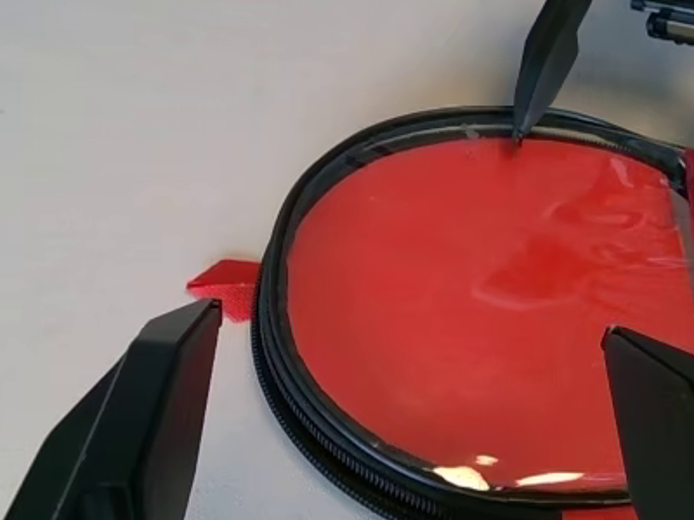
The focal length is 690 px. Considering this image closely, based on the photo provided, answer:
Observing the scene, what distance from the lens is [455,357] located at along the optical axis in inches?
8.73

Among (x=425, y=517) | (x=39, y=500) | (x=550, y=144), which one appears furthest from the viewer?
(x=550, y=144)

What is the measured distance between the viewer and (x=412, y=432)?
0.203 m

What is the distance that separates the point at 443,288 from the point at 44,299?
14.9 cm

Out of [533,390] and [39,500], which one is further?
[533,390]

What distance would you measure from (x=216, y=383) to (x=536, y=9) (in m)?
0.258

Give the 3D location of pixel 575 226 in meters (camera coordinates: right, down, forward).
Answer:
(0.085, -0.012, 0.254)

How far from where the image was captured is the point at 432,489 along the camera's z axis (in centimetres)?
19.1

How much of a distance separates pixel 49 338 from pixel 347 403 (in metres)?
0.116

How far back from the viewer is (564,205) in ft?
0.855

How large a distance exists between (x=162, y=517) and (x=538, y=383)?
152 millimetres

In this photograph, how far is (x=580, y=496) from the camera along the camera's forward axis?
18.9 centimetres

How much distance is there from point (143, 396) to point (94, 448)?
0.034 ft

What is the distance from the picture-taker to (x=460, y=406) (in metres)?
0.210

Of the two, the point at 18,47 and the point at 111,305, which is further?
the point at 18,47

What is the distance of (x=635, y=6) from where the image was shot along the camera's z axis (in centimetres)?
28.1

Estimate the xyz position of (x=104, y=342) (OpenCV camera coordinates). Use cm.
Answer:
(-8.7, 3.0, 24.5)

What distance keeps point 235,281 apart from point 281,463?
0.072 m

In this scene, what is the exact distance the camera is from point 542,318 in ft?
0.754

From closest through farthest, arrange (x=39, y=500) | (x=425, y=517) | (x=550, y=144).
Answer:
1. (x=39, y=500)
2. (x=425, y=517)
3. (x=550, y=144)

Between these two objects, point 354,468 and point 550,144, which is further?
point 550,144

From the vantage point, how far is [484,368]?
0.219 metres

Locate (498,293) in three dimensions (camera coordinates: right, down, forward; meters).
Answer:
(0.052, 0.012, 0.236)
